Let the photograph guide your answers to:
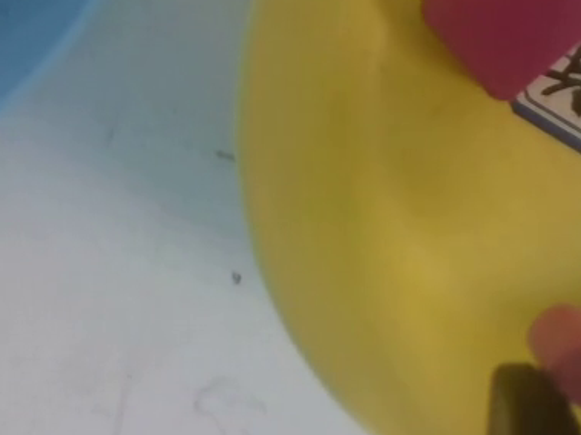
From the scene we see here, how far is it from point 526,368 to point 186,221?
0.086 m

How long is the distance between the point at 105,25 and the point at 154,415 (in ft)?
0.263

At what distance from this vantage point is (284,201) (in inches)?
5.32

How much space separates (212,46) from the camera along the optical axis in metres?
0.173

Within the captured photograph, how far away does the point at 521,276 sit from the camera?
17.1 centimetres

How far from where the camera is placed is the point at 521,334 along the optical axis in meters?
0.168

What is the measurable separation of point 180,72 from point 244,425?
0.073 m

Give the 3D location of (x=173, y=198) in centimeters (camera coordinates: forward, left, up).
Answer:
(18.2, 2.3, 0.4)

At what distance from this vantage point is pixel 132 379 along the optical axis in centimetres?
19.3

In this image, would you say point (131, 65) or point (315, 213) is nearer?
point (315, 213)

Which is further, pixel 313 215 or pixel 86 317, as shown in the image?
pixel 86 317

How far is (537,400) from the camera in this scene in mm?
103

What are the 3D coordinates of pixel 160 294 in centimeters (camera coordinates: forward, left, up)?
(18.7, 2.6, -1.6)

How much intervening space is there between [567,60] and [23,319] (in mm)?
118

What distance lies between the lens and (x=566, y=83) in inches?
6.33

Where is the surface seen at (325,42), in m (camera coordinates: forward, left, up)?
(0.148, -0.006, 0.028)

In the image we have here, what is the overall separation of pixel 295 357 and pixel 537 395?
8.7cm

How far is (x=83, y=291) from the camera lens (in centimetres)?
19.0

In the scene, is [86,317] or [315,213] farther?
[86,317]

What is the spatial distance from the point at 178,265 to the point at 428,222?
0.051 metres

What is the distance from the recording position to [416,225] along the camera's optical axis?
0.558 ft
